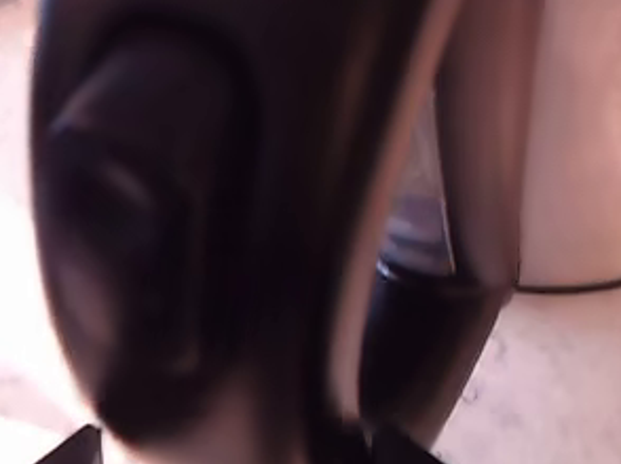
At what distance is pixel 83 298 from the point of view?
86 millimetres

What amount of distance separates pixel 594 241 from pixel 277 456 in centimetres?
14.6

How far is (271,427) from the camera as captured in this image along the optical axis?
94mm

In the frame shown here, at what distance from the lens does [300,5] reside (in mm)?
76

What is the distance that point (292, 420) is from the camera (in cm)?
9.4

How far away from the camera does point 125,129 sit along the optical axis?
0.078 meters

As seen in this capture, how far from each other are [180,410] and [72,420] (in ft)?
0.683

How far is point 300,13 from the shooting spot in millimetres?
76

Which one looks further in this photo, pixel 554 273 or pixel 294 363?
pixel 554 273

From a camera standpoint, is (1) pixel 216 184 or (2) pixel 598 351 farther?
(2) pixel 598 351

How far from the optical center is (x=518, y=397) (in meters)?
0.266

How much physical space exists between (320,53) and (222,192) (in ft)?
0.045

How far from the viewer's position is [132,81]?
0.078m

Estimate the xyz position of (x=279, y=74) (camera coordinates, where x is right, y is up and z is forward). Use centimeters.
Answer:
(-0.2, 1.3, 7.7)

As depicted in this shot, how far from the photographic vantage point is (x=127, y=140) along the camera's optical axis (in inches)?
3.06

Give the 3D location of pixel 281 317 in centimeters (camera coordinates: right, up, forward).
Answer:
(-0.3, -0.8, 8.5)

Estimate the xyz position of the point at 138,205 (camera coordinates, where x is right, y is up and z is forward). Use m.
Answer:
(-0.014, 0.002, 0.079)

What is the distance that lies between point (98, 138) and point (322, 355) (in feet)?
0.096

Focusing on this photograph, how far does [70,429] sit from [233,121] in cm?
23.0

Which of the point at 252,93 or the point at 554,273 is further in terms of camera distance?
the point at 554,273
